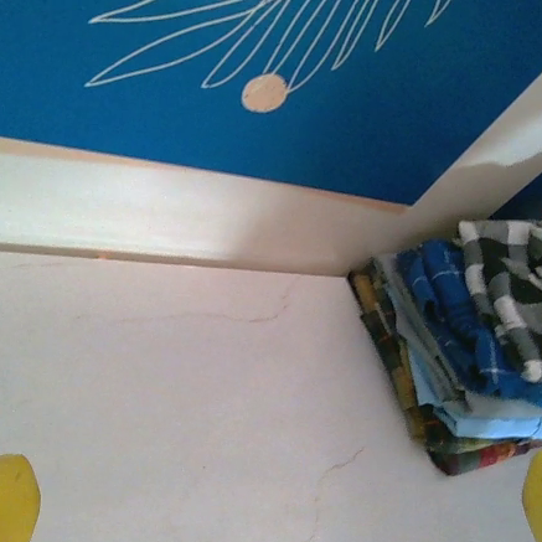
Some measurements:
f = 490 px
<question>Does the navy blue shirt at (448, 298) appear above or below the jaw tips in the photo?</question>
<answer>above</answer>
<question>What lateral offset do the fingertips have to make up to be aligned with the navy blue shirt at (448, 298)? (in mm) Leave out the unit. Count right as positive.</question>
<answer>173</answer>
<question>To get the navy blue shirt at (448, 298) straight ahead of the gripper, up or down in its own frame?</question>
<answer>down</answer>
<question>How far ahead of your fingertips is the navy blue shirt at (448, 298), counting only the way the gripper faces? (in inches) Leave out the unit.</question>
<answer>14.5</answer>
